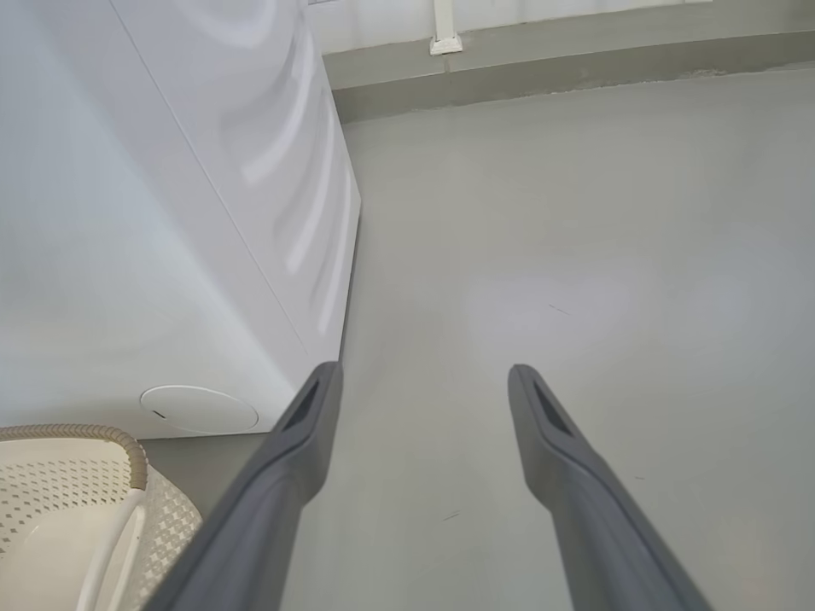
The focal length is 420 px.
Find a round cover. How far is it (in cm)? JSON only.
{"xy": [198, 409], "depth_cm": 40.1}
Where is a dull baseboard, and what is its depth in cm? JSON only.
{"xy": [633, 59], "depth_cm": 78.1}
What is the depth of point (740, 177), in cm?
58.9
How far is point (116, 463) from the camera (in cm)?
36.5
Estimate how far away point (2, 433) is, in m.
0.347
